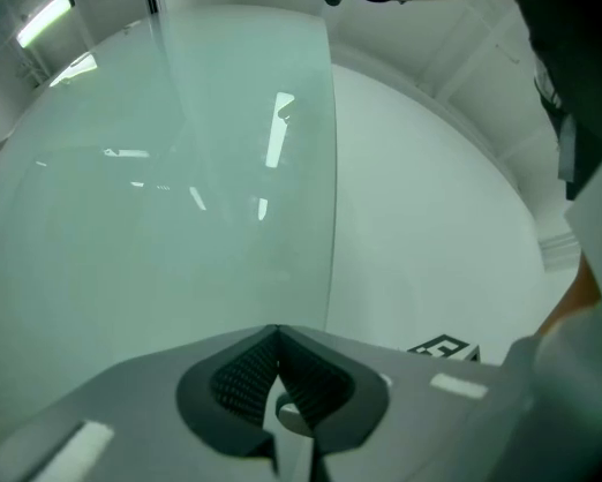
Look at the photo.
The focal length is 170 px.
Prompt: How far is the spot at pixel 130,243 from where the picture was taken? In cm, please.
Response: 32.3 cm

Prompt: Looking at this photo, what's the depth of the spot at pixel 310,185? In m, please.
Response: 0.496 m

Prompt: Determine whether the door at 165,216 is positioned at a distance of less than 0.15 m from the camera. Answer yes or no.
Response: no

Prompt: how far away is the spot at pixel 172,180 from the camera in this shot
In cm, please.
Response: 39.3 cm

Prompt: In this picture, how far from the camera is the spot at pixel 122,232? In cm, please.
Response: 31.9 cm

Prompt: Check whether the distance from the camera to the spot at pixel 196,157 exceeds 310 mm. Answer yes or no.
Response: yes

